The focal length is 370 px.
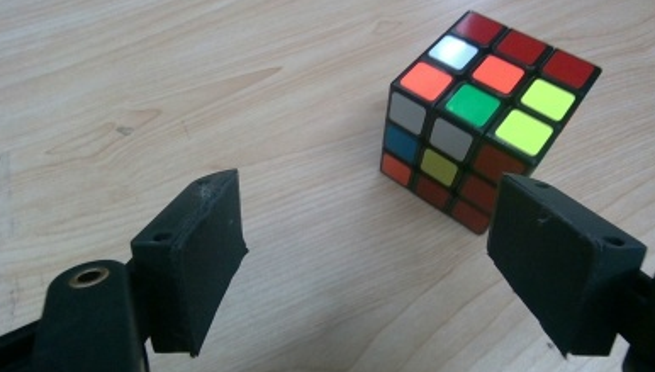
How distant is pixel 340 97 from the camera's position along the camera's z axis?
0.671 feet

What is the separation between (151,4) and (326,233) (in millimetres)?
215

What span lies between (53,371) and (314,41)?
0.710 feet

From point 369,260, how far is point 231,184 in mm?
83

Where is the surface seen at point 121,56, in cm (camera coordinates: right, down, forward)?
(-12.9, -8.1, 23.1)

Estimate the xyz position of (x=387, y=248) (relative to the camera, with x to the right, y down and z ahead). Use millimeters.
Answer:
(26, 27, 159)

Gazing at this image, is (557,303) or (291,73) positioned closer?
(557,303)

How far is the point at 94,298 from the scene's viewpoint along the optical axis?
0.059 m

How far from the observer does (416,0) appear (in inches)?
9.65

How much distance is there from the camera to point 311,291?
5.98 inches

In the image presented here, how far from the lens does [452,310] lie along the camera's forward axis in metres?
0.145

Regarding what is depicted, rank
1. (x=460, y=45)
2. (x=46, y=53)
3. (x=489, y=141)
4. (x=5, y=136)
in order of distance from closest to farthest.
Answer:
1. (x=489, y=141)
2. (x=460, y=45)
3. (x=5, y=136)
4. (x=46, y=53)

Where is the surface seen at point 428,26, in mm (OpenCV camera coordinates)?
(64, -101, 231)

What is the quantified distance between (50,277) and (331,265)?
0.122 metres

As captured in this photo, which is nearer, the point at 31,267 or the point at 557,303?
the point at 557,303

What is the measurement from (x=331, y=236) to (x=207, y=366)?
2.75 inches

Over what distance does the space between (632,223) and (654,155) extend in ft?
0.143

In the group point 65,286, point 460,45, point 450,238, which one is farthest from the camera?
point 450,238

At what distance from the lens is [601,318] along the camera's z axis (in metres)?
0.069

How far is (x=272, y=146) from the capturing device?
0.622 feet

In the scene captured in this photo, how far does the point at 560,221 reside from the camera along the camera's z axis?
0.243ft

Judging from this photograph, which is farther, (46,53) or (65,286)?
(46,53)

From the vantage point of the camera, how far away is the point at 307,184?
6.98 inches
